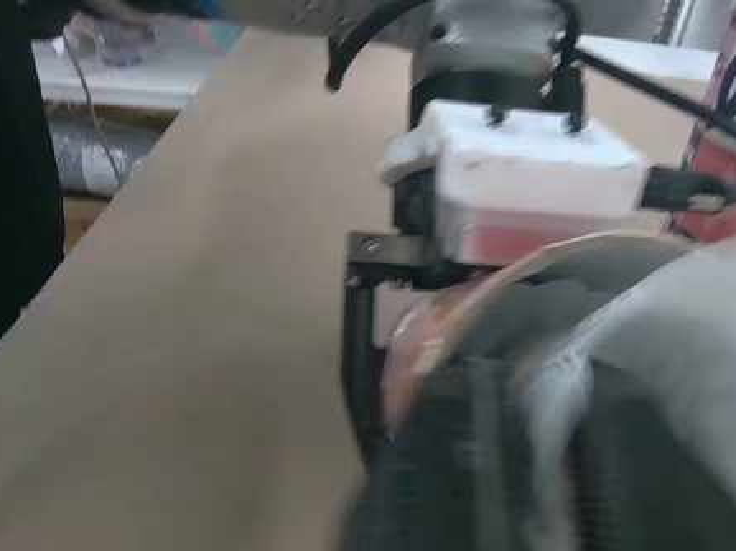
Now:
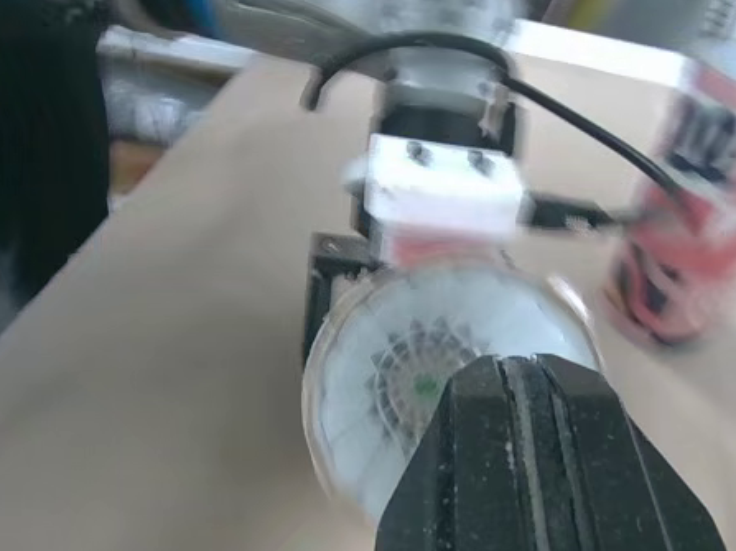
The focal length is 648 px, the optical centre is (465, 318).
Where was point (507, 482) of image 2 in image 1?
on the gripper
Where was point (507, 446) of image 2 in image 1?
on the gripper
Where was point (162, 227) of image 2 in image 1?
[130, 263]
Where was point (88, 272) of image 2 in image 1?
[45, 323]
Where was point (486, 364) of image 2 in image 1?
on the gripper
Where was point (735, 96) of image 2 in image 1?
out of view
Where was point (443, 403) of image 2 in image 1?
on the gripper
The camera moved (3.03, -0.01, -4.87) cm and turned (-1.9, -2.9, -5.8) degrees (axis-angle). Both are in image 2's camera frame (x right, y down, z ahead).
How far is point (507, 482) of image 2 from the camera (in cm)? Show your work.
Same point in image 1: it moves with the camera, so can't triangulate
Depth ≈ 6.3 cm
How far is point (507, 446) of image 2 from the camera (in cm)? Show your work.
Same point in image 1: it moves with the camera, so can't triangulate
Depth ≈ 6.8 cm
